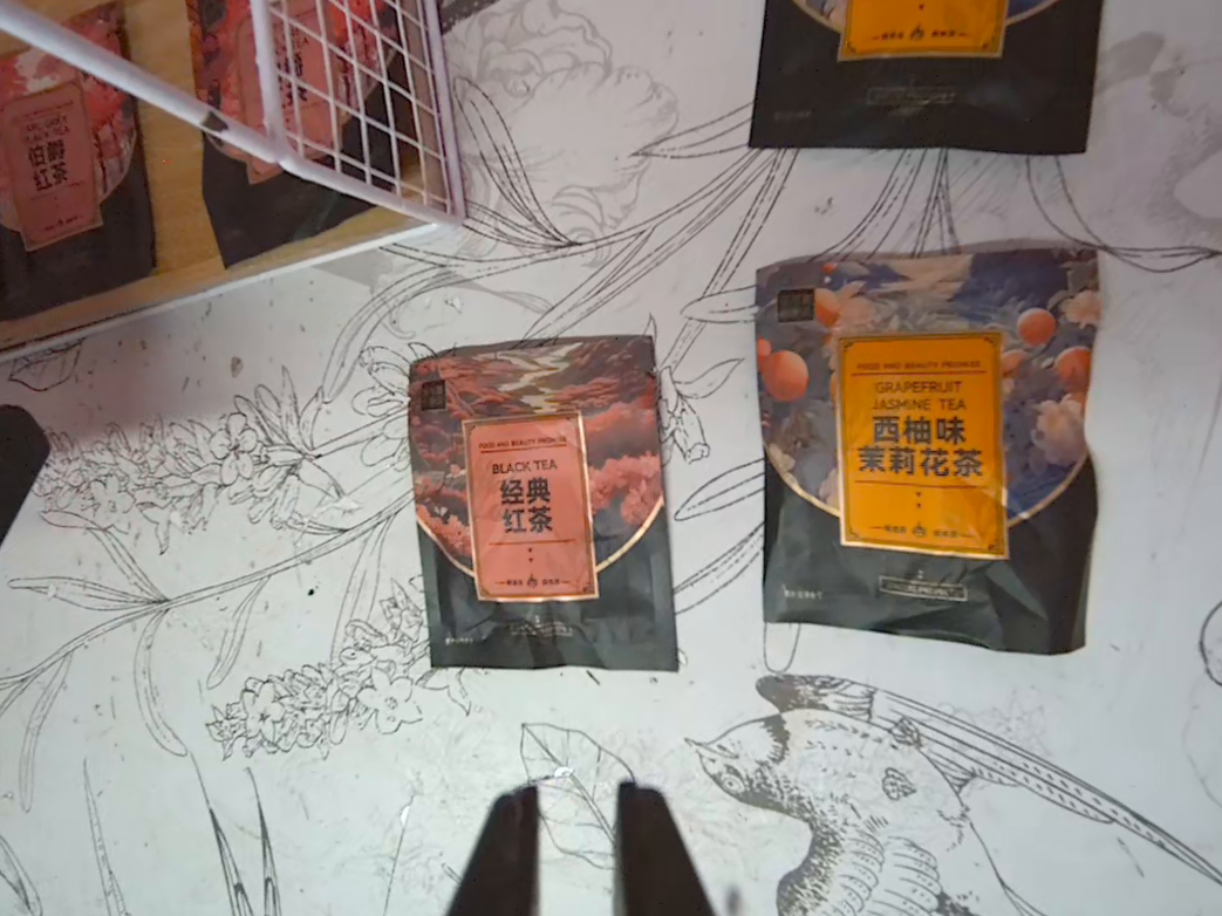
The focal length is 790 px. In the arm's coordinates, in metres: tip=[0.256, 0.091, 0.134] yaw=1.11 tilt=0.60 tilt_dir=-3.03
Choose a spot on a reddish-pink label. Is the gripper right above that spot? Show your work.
Reddish-pink label: pixel (526, 455)
Where the gripper would land: (741, 606)
Offset right in the image ≈ -0.062 m
Offset up in the image ≈ 0.036 m
Image right, in the arm's axes = (cos(yaw), sin(yaw)) = (cos(1.11), sin(1.11)) = (0.445, 0.896)
Image up, in the arm's axes = (-sin(yaw), cos(yaw)) = (-0.896, 0.445)
Move = offset right · image right + offset up · image up = -0.062 · (0.445, 0.896) + 0.036 · (-0.896, 0.445) = (-0.060, -0.040) m
Target = tip + move = (0.256, 0.091) + (-0.060, -0.040) = (0.196, 0.051) m
Distance to move = √((-0.060)² + (-0.040)²) = 0.072 m
Lined up (within 0.02 m)? 0.072 ≥ 0.02, so no
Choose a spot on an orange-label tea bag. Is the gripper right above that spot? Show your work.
Orange-label tea bag: pixel (916, 387)
Where the gripper would land: (741, 606)
Offset right in the image ≈ 0.043 m
Offset up in the image ≈ 0.055 m
Image right, in the arm's axes = (cos(yaw), sin(yaw)) = (cos(1.11), sin(1.11)) = (0.445, 0.896)
Image up, in the arm's axes = (-sin(yaw), cos(yaw)) = (-0.896, 0.445)
Move = offset right · image right + offset up · image up = 0.043 · (0.445, 0.896) + 0.055 · (-0.896, 0.445) = (-0.030, 0.063) m
Target = tip + move = (0.256, 0.091) + (-0.030, 0.063) = (0.226, 0.154) m
Distance to move = √((-0.030)² + 0.063²) = 0.070 m
Lined up (within 0.02 m)? 0.070 ≥ 0.02, so no
